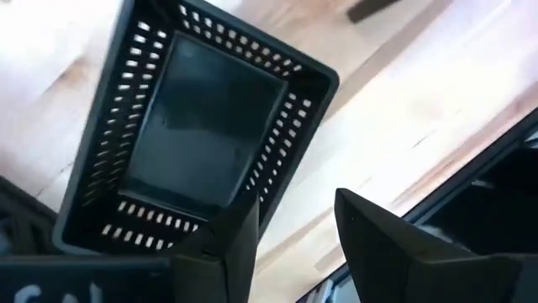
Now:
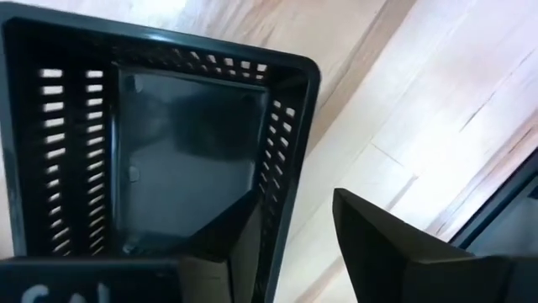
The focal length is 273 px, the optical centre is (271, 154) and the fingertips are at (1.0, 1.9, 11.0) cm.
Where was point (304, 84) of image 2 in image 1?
[325, 89]
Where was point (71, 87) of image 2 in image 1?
[149, 43]
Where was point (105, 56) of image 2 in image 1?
[173, 22]
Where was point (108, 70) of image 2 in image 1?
[169, 34]
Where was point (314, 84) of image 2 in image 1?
[332, 92]
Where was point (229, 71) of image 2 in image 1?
[265, 62]
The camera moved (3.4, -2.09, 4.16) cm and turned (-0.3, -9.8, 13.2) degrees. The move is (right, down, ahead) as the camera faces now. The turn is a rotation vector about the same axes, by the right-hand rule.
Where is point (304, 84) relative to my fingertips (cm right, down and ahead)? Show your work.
Same point in image 1: (325, 89)
Lens distortion: small
With the camera's turn undone = (325, 89) rotated by (0.3, 9.8, -13.2) degrees = (358, 68)
Shift in x = 358 - 304 = 54 px
Pixels from centre = 358 - 271 = 87 px
Depth = (focal length * move right - pixels from centre * move ahead) / shift = (273 * 3.4 - 87 * 4.16) / 54 = (928.2 - 361.92) / 54 = 566.28 / 54 = 10.5 cm
Right of the camera = (x - centre x) * depth / focal length = (304 - 271) * 10.5 / 273 = 1.3 cm
Down from the camera = (y - centre y) * depth / focal length = (84 - 154) * 10.5 / 273 = -2.7 cm
From the fingertips = (right, down, depth) - fingertips = (1.3, -2.7, 10.5) - (1.0, 1.9, 11.0) = (0.3, -4.6, -0.5) cm
If I closed now, would that point be between the fingertips? no
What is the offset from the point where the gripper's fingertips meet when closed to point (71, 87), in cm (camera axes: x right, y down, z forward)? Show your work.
Same point in image 1: (149, 43)
Lens distortion: small
With the camera's turn undone = (149, 43) rotated by (0.3, 9.8, -13.2) degrees = (181, 72)
Shift in x = 181 - 71 = 110 px
Pixels from centre = 181 - 271 = -90 px
Depth = (focal length * move right - pixels from centre * move ahead) / shift = (273 * 3.4 - (-90) * 4.16) / 110 = (928.2 - (-374.4)) / 110 = 1302.6 / 110 = 11.8 cm
Right of the camera ~ -8.8 cm
Down from the camera ~ -2.9 cm
From the fingertips = (right, down, depth) - fingertips = (-8.8, -2.9, 11.8) - (1.0, 1.9, 11.0) = (-9.8, -4.8, 0.8) cm
If I closed now, would that point be between the fingertips? no
